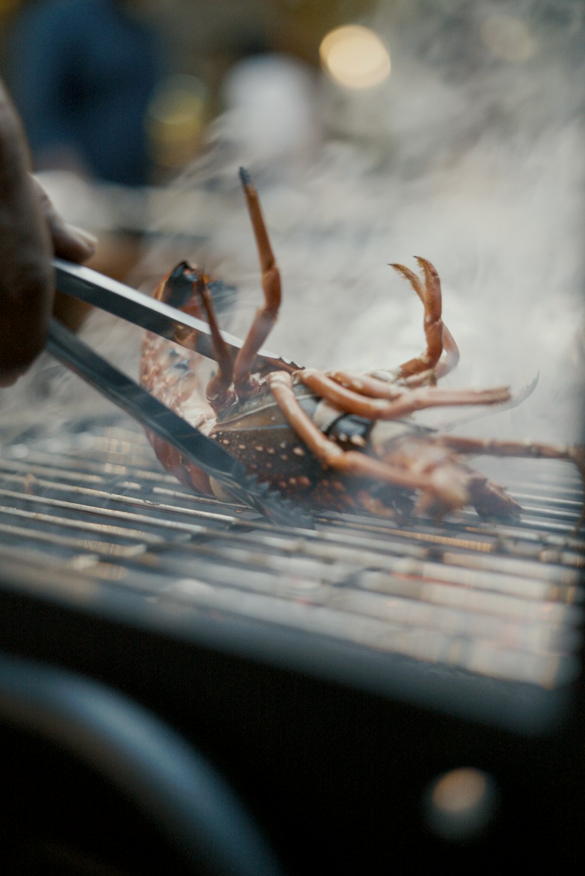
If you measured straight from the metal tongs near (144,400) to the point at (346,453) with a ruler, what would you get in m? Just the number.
0.103
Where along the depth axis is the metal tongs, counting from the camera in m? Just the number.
0.524
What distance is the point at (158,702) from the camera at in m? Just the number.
0.456
